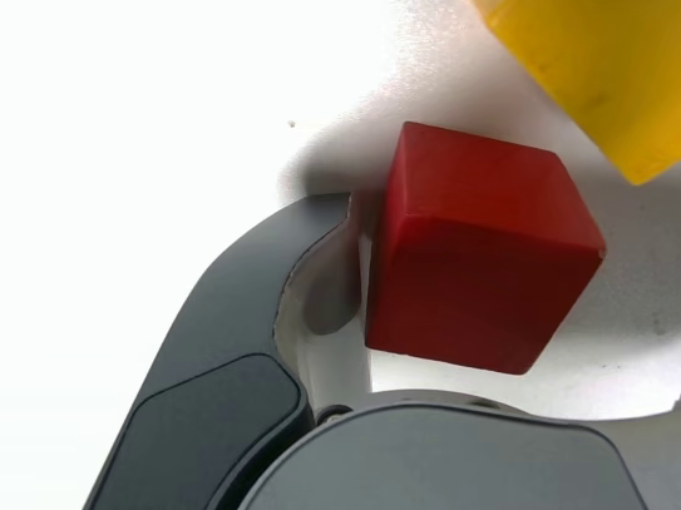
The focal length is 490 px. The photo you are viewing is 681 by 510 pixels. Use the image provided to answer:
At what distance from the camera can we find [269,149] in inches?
5.05

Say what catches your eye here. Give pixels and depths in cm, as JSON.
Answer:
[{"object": "yellow cube", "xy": [621, 41], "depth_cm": 6.7}]

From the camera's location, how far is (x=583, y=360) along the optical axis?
167mm

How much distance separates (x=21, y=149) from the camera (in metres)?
0.136

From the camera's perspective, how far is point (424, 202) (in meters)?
0.094

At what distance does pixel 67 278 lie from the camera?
167 mm

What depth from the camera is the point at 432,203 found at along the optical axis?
9.4cm

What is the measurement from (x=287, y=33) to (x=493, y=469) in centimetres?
9.6

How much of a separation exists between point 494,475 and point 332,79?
0.092 meters

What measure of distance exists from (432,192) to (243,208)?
0.063m

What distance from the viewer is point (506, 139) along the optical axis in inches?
4.70

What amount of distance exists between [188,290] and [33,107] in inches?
2.71

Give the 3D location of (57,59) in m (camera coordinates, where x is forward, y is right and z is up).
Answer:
(0.119, -0.069, 0.048)

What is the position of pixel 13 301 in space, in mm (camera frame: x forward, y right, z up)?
(178, -117, -17)

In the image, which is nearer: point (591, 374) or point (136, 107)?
point (136, 107)

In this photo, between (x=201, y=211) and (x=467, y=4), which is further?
(x=201, y=211)

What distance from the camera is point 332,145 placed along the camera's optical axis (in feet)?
0.412

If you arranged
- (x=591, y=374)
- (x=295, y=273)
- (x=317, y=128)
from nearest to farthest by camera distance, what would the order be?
1. (x=295, y=273)
2. (x=317, y=128)
3. (x=591, y=374)
